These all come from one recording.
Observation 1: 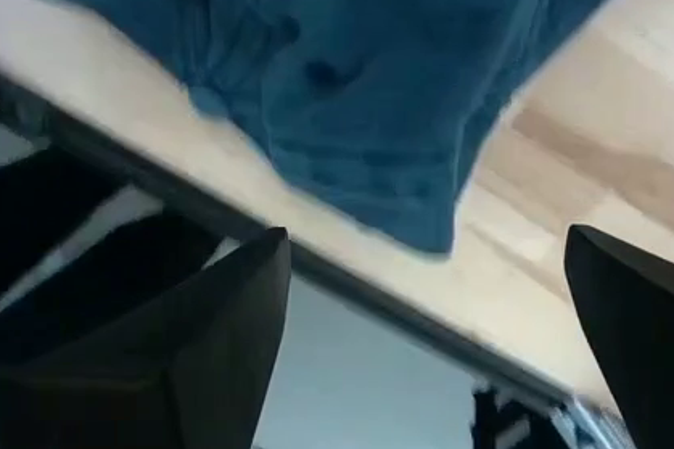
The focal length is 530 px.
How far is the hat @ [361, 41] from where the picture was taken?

Around 14.9 cm

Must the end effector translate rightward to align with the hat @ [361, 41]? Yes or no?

No

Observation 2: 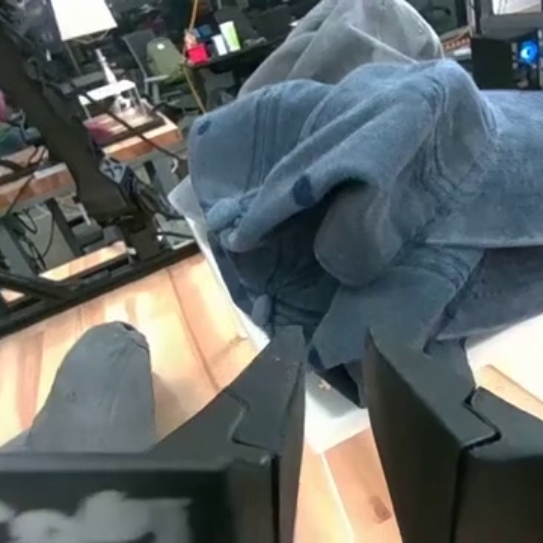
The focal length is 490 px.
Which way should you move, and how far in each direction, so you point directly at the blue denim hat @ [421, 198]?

Right: 3.2 cm; up: 2.0 cm

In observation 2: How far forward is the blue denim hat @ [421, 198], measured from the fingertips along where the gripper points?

Around 7.2 cm

